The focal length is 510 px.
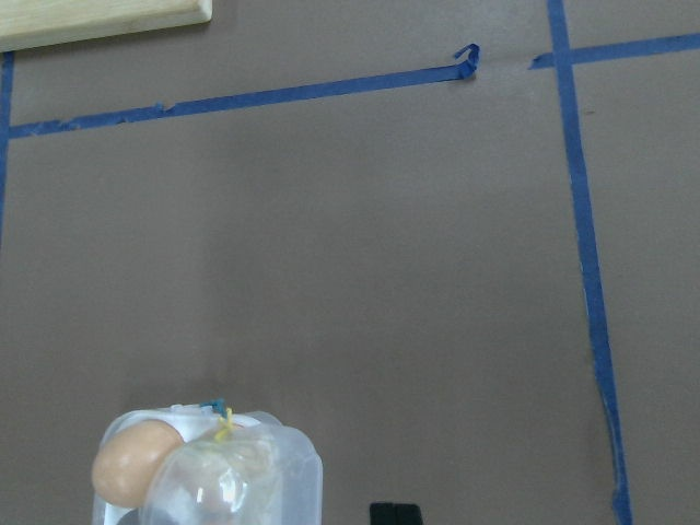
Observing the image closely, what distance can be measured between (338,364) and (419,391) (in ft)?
0.17

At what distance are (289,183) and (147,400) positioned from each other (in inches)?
6.56

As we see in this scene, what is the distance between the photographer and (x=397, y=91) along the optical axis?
12.92 inches

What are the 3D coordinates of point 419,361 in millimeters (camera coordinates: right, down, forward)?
(40, 59, 299)

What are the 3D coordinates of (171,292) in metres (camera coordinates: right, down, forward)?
(-0.118, 0.021, 0.332)

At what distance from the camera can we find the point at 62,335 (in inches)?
13.39

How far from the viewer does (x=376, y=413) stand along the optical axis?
0.30 meters

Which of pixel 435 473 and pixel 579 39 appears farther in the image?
pixel 579 39

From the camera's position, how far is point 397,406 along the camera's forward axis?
0.973 ft

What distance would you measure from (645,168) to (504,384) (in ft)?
0.49

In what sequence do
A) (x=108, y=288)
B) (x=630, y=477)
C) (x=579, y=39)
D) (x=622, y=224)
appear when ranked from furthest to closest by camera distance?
(x=108, y=288)
(x=579, y=39)
(x=622, y=224)
(x=630, y=477)

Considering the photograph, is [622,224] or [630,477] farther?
[622,224]

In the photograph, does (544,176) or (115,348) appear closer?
(544,176)

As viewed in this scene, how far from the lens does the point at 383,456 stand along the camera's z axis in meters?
0.29

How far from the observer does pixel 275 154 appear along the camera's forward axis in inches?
13.21

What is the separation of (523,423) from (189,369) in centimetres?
20.4

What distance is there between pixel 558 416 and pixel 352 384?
117 millimetres

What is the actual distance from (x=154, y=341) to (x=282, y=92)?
0.610ft

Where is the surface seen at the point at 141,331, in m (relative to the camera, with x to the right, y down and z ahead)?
(-0.137, 0.047, 0.331)

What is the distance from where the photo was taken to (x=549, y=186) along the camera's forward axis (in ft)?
0.99

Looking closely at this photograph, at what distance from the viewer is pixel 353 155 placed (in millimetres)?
326

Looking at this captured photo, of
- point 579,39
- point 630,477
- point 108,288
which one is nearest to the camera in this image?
point 630,477

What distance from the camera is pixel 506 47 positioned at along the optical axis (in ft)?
1.05
